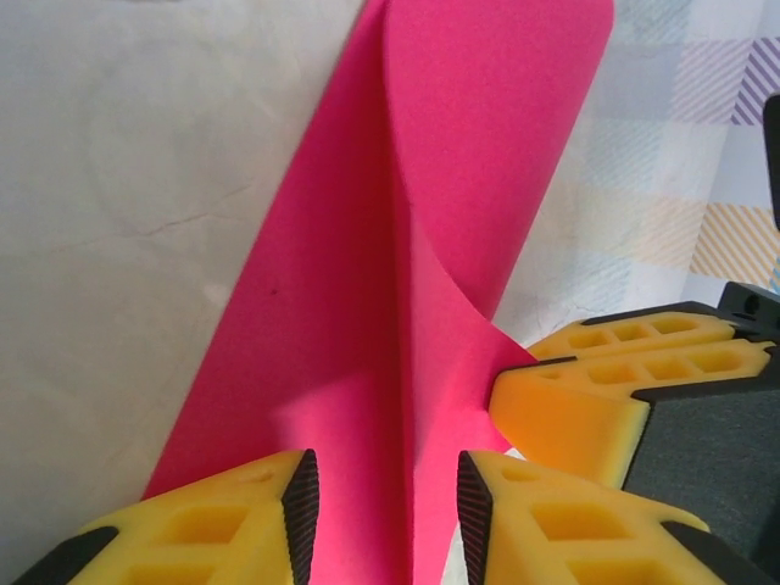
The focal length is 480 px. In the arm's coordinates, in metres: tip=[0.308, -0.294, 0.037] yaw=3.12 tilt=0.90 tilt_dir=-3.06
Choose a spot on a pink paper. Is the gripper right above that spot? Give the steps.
Pink paper: at (356, 350)
Spot straight below the gripper: (323, 439)
Gap right in the picture: about 0.011 m
Gap up in the picture: about 0.017 m
Picture right, in the arm's axes = (cos(yaw), sin(yaw)) = (cos(3.12), sin(3.12)) = (-1.000, 0.022)
Picture up, in the arm's axes = (-sin(yaw), cos(yaw)) = (-0.022, -1.000)
Move = gap right * picture right + gap up * picture up = 0.011 * (-1.000, 0.022) + 0.017 * (-0.022, -1.000) = (-0.011, -0.017) m
Target = tip + move = (0.308, -0.294) + (-0.011, -0.017) = (0.297, -0.311) m
Distance to move = sqrt((-0.011)^2 + (-0.017)^2) = 0.02025 m
Lined up (within 0.02 m)? 0.02025 >= 0.02, so no
